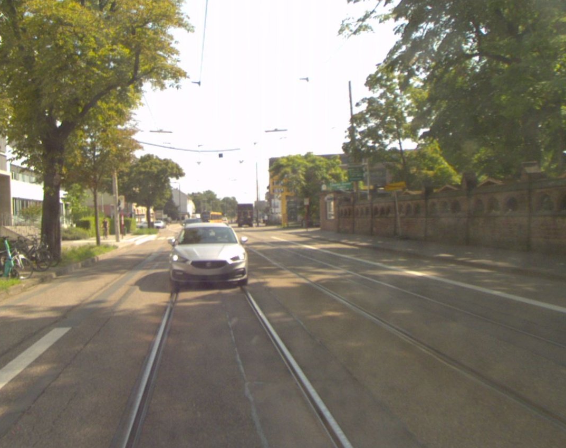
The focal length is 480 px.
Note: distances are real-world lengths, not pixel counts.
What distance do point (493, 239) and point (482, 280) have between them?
6697 mm

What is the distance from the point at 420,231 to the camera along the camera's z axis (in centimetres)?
2465

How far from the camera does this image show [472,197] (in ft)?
67.0

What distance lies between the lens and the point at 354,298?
32.2 feet

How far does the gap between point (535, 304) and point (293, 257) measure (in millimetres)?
10764

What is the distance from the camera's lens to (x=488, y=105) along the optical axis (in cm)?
2307

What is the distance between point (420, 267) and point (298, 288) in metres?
6.32

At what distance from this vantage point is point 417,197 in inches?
992

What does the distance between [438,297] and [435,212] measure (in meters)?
14.4

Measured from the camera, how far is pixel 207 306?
890 cm

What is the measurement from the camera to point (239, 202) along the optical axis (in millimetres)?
78656

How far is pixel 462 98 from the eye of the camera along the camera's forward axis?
83.9 ft

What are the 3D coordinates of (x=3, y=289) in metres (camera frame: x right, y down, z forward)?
(-6.94, 1.62, 10.75)

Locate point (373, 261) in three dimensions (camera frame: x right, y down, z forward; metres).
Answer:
(2.87, 1.32, 17.57)

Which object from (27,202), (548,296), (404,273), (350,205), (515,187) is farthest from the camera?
(27,202)

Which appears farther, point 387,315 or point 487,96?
point 487,96

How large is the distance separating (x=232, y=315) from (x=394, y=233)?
20395 millimetres

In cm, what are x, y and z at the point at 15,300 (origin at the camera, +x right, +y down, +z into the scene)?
(-617, 176, 1000)

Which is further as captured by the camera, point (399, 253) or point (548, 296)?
point (399, 253)

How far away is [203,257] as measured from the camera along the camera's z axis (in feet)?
33.8

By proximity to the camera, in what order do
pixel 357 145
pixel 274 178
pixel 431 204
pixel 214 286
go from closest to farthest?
pixel 214 286 < pixel 431 204 < pixel 357 145 < pixel 274 178

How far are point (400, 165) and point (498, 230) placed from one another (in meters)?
15.8

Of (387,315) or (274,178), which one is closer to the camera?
(387,315)
